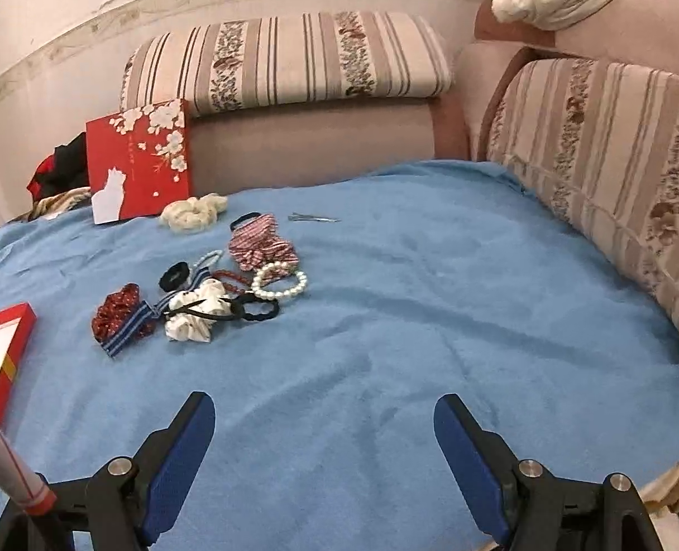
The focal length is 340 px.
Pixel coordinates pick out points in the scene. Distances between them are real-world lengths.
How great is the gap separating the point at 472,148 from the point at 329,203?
1.386ft

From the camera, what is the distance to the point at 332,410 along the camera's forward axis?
0.887 feet

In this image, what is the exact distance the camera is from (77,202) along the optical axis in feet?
2.223

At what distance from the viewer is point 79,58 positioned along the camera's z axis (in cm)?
68.6

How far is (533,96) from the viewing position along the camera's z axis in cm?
57.3

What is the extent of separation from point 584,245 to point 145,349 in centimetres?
65.9

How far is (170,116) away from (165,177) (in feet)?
0.416

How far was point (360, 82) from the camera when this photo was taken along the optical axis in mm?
633

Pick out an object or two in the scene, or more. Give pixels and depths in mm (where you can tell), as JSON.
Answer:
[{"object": "pink striped scrunchie", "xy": [261, 246], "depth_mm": 433}, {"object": "hairpin", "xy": [314, 218], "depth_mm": 561}, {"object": "white scrunchie", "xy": [194, 319], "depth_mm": 331}, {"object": "pearl bracelet", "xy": [280, 281]}, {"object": "cream scrunchie", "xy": [191, 213], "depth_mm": 561}, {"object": "red scrunchie", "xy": [118, 310], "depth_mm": 346}]

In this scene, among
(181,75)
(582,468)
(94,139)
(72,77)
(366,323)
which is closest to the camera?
(582,468)

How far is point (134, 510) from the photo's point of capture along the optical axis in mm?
52

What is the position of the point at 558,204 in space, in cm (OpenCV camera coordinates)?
(41.7, -14.2, 54.9)

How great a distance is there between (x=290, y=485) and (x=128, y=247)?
0.511m

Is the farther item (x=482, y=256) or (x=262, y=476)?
(x=482, y=256)

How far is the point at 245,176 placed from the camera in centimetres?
72.3

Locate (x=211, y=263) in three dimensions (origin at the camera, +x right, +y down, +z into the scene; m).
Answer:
(-0.174, -0.018, 0.445)

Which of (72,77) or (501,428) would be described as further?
(72,77)

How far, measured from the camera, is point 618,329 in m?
0.311
